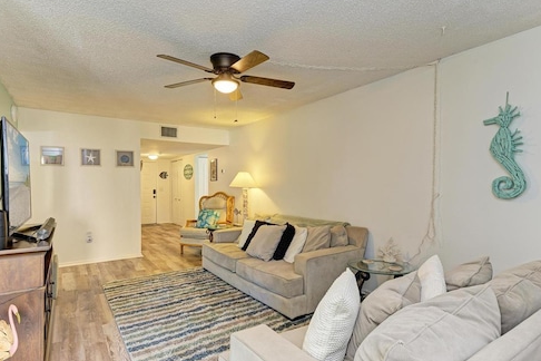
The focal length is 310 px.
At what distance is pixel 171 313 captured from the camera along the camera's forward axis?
2.94 meters

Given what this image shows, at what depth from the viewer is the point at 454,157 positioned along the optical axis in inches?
112

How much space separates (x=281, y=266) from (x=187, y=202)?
5678mm

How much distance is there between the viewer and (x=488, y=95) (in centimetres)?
262

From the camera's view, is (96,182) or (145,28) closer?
(145,28)

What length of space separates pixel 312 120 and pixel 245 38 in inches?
83.7

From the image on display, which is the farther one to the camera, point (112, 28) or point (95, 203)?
point (95, 203)

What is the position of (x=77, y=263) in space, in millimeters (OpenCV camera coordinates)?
(-2975, 1277, 4624)

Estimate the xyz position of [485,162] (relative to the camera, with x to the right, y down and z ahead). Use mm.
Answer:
(1742, -145, 2632)

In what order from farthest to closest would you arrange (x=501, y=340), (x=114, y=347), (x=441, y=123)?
1. (x=441, y=123)
2. (x=114, y=347)
3. (x=501, y=340)

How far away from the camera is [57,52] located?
2526mm

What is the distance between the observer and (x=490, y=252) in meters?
2.60

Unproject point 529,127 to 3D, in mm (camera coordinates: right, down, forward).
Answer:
(1898, -386, 2407)

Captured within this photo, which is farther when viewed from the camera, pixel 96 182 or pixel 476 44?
pixel 96 182

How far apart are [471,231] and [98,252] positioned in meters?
4.97

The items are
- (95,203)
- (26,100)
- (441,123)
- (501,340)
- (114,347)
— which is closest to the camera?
(501,340)

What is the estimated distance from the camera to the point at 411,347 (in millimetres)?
867

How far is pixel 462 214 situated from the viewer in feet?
9.12

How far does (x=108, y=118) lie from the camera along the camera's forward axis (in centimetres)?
492

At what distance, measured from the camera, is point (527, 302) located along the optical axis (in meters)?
1.30

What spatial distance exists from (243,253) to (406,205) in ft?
6.27

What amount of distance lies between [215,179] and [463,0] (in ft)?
17.8

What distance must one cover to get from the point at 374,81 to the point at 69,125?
4.34 metres
